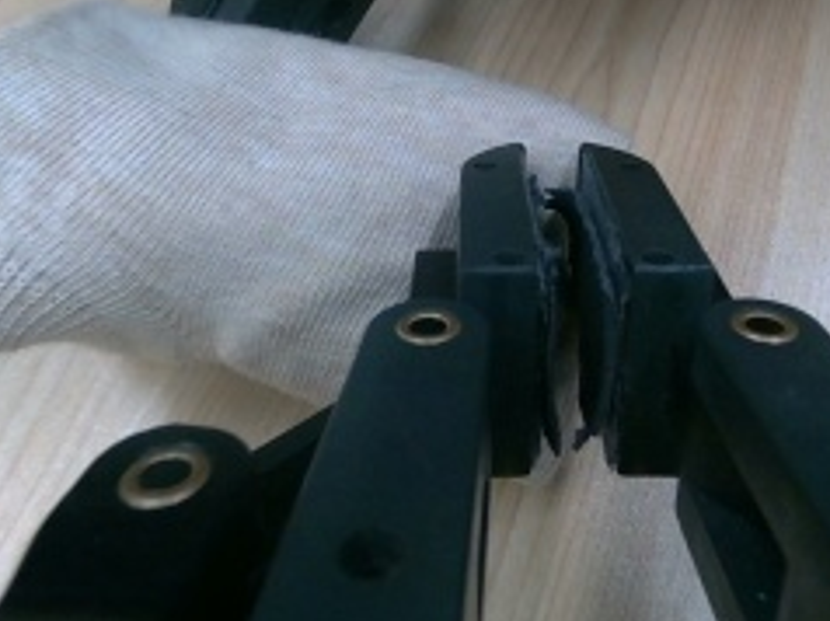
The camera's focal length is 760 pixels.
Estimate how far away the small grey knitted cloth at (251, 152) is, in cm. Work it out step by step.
Actual size ≈ 4.6 cm
Opposite edges: (214, 361), (273, 31)
Size in the image = √((273 - 214)² + (361 - 31)²) = 335 px
Depth = focal length · actual size / size in the image = 760 · 4.6 / 335 = 10.4 cm
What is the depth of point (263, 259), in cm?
9.8
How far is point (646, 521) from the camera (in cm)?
11.0
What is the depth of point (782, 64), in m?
0.154
